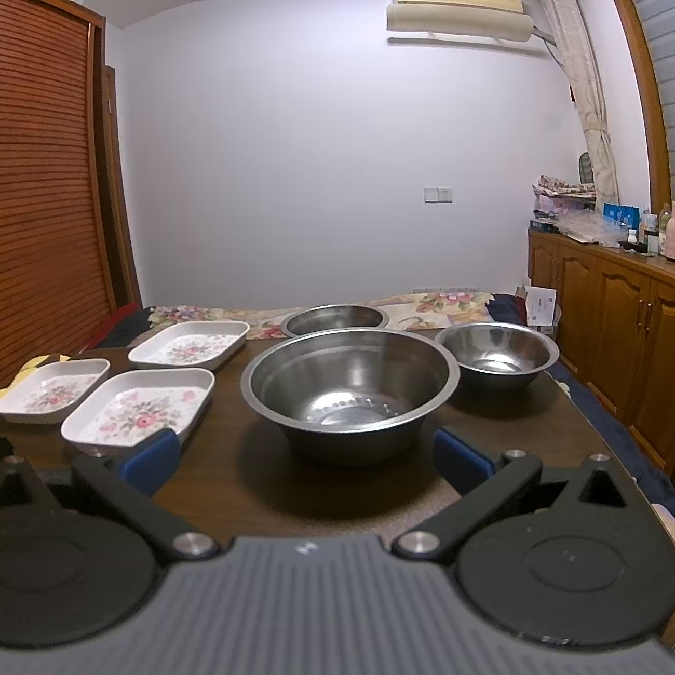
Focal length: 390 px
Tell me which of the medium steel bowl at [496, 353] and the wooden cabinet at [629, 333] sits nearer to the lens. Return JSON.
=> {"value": "medium steel bowl"}
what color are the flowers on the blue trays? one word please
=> the trays are white, and the flowers are pink
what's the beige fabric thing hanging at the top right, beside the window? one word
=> curtain
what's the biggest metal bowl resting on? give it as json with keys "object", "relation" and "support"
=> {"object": "biggest metal bowl", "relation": "on", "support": "table"}
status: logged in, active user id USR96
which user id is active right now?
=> the active user id is USR96.
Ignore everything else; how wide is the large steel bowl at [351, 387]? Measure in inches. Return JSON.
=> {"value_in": 5.8}
